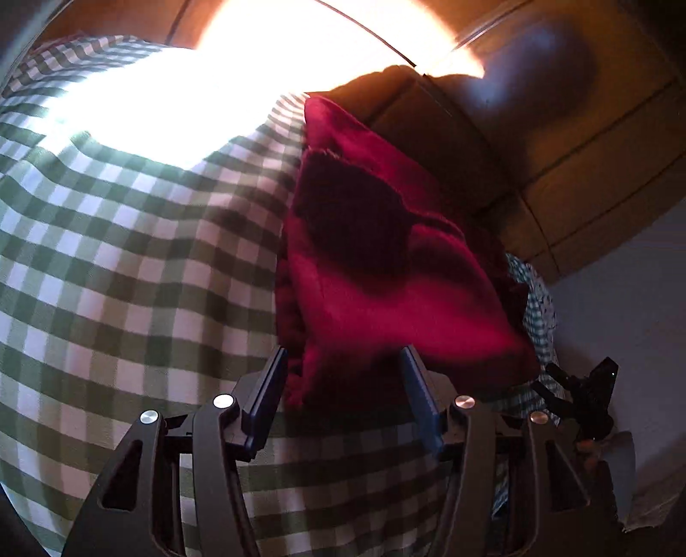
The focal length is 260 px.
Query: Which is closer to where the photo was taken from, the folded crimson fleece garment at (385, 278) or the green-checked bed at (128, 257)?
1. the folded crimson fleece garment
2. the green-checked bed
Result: 2
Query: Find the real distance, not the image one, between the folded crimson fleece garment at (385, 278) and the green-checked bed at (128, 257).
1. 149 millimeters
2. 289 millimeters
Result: 1
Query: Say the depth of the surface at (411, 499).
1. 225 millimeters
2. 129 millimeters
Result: 2
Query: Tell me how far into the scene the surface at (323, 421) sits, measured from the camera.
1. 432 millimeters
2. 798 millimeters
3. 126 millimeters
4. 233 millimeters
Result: 3
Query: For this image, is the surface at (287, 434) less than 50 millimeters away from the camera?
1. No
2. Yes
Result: 1
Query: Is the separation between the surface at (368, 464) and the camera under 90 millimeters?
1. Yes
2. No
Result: 2
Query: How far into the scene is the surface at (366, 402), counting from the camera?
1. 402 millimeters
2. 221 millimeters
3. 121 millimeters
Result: 3
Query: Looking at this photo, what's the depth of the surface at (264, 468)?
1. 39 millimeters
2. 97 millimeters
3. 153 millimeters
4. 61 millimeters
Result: 2
